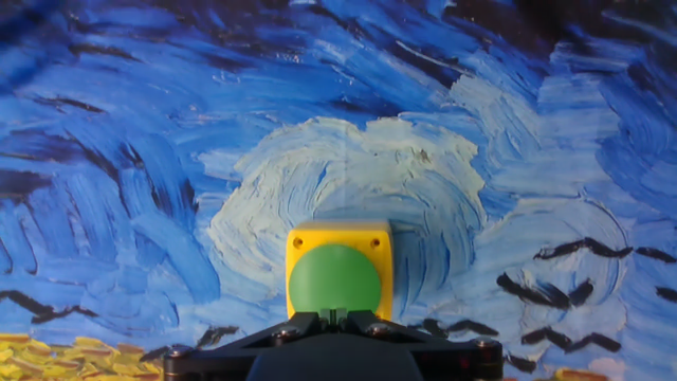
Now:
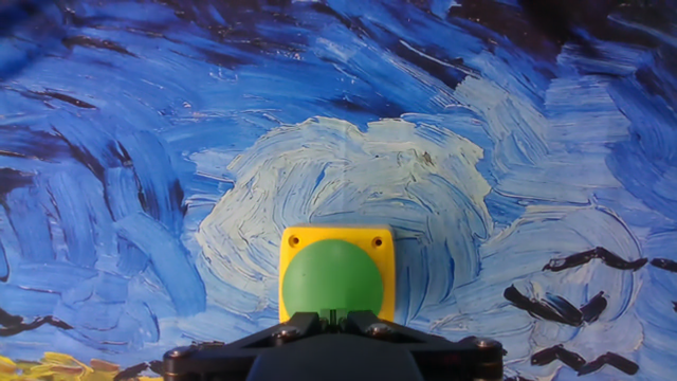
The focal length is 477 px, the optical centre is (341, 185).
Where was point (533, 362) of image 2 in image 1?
[523, 342]
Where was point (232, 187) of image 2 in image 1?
[239, 186]
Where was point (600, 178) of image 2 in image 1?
[590, 172]
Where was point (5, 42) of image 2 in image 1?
[15, 50]
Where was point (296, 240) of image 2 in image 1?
[300, 242]
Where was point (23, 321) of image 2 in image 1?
[54, 310]
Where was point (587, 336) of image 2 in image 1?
[574, 318]
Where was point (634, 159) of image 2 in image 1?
[622, 153]
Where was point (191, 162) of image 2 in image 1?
[200, 162]
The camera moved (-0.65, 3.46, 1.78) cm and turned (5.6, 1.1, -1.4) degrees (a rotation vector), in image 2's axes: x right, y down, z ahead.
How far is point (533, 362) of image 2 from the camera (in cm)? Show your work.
Match in image 1: (523, 342)
Lens distortion: small
With the camera's turn undone = (523, 342) rotated by (-5.6, -1.1, 1.4) degrees = (515, 399)
Disparity in y = 399 - 362 = 37 px
Pixels from centre = 399 - 185 = 214 px
Depth = (focal length · move down - pixels from centre · move ahead) / disparity = (477 · 3.46 - 214 · 1.78) / 37 = (1650.42 - 380.92) / 37 = 1269.5 / 37 = 34.3 cm
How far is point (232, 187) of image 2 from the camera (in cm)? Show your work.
Match in image 1: (239, 186)
Lens distortion: small
With the camera's turn undone = (239, 186) rotated by (-5.6, -1.1, 1.4) degrees = (228, 230)
Disparity in y = 230 - 187 = 43 px
Pixels from centre = 230 - 185 = 45 px
Depth = (focal length · move down - pixels from centre · move ahead) / disparity = (477 · 3.46 - 45 · 1.78) / 43 = (1650.42 - 80.1) / 43 = 1570.32 / 43 = 36.5 cm
